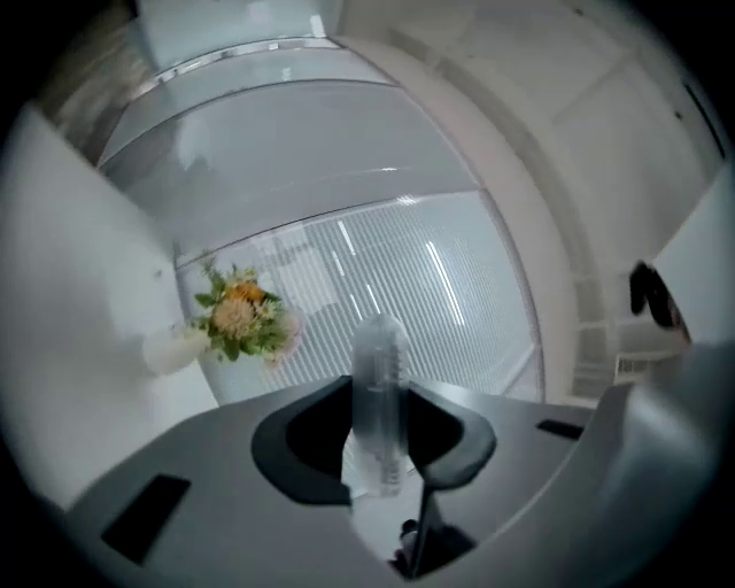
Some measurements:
Q1. How far is point <269, 188> from me, looking through this camera, in inches? Reply in plain English.
A1. 20.2 in or so.

Q2. How much further away from here is point <497, 268> than point <453, 330>, in inches? Reply in plain English.
A2. That's about 4.8 in.

Q3. does point <258, 278> exceed 11 in in distance from the camera
A3. Yes

Q4. Depth of point <293, 302> from the viewer, in inches? Reply in plain English.
A4. Estimated at 19.8 in.

Q5. Depth estimate for point <238, 241>, please. Use inches. Reply in plain English.
A5. Point <238, 241> sits about 18.5 in away.

Q6. Distance of point <430, 284> from the lens, in inches? Reply in plain English.
A6. Roughly 25.0 in from the viewpoint.

